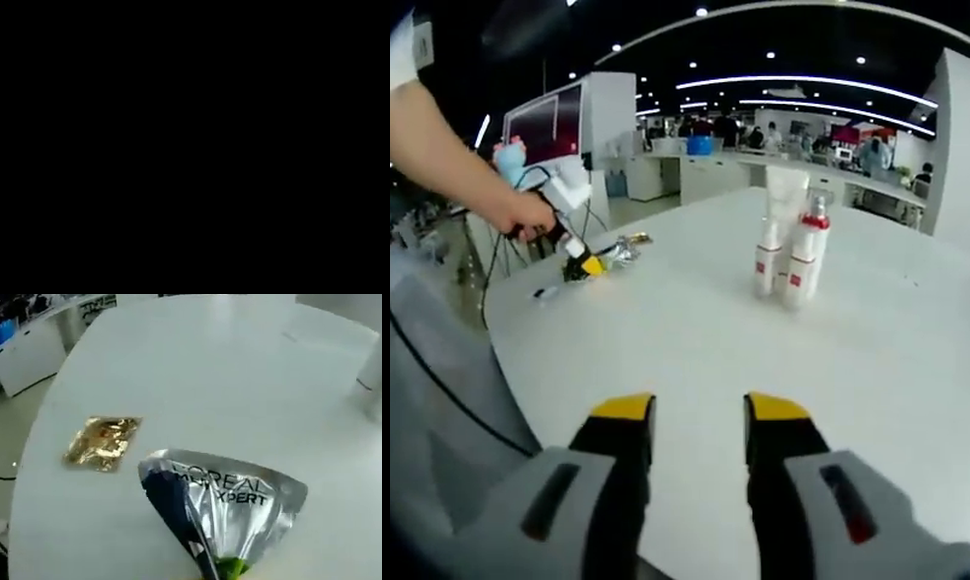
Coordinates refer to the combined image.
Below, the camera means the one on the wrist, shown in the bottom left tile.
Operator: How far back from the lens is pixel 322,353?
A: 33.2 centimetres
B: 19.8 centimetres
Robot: A: 33.2 centimetres
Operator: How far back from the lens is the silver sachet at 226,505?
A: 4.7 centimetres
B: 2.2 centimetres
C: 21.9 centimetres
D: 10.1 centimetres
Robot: D: 10.1 centimetres
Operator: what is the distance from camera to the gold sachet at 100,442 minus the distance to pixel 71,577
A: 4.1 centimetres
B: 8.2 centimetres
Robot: B: 8.2 centimetres
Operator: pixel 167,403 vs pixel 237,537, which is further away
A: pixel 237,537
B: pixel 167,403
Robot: B: pixel 167,403
